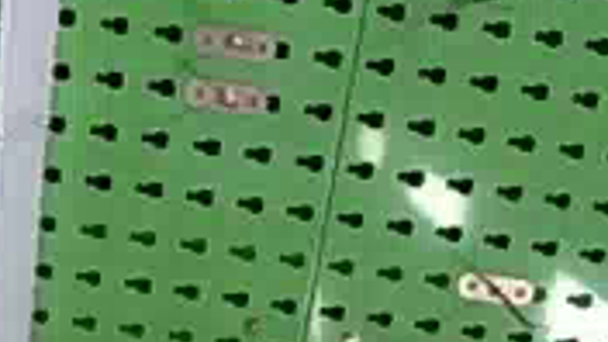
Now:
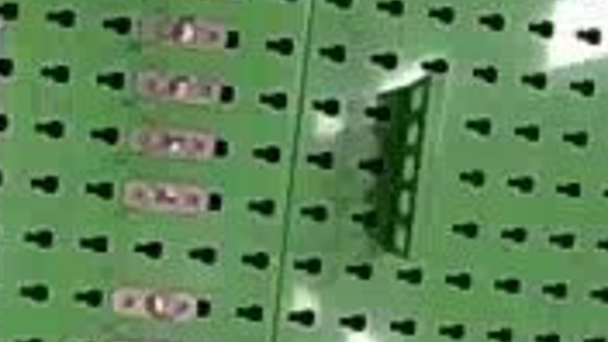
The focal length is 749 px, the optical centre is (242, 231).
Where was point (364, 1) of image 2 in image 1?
out of view
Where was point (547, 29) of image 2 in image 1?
out of view
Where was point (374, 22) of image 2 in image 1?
out of view
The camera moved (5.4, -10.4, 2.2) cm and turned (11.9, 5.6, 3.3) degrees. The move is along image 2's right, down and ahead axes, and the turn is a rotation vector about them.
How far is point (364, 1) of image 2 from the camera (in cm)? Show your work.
Same point in image 1: out of view, so can't triangulate
Depth by eye ≈ 83.0 cm
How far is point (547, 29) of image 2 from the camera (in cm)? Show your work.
Same point in image 1: out of view, so can't triangulate
Depth by eye ≈ 86.1 cm
